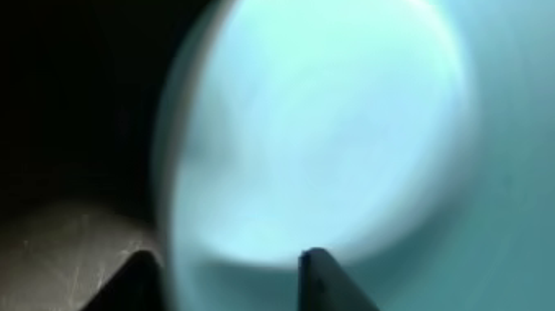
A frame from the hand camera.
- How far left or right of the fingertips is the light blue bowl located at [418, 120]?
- 53 millimetres right
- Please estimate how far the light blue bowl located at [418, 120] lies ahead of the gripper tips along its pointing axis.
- 53 millimetres
